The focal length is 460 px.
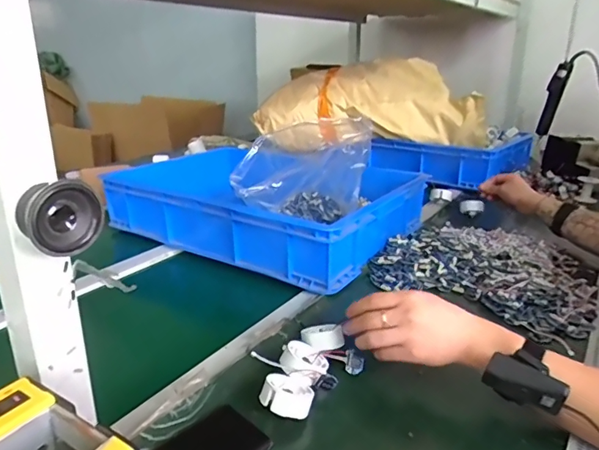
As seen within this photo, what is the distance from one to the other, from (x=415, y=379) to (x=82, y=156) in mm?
2332

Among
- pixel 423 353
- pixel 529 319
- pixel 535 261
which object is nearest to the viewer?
pixel 423 353

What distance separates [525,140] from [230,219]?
105.5 centimetres

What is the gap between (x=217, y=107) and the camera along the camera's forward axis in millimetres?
2629

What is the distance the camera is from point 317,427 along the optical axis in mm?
487

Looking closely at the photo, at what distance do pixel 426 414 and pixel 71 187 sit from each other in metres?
0.44

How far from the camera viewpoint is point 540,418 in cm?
48.6

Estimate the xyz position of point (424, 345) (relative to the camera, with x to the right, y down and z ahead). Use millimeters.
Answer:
(134, 129, 494)

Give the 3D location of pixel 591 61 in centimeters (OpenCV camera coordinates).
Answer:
(76.6, -42.9, 120.5)

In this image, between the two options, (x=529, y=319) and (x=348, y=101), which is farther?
(x=348, y=101)

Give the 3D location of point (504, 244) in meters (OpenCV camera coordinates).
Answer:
(0.399, 0.039, 0.894)

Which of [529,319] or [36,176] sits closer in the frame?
[36,176]

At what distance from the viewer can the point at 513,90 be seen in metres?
1.97

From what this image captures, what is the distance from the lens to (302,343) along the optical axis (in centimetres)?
56.8

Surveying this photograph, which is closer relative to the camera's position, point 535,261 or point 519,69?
point 535,261

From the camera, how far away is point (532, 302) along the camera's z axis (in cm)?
70.0

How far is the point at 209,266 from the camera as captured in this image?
87.8cm

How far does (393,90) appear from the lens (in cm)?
136.3

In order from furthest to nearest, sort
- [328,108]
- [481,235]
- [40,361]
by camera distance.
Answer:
[328,108], [481,235], [40,361]

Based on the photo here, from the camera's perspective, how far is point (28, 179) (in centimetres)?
32.6

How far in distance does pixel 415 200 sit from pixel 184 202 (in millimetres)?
467

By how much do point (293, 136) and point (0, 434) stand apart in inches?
46.19

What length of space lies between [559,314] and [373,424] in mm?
373
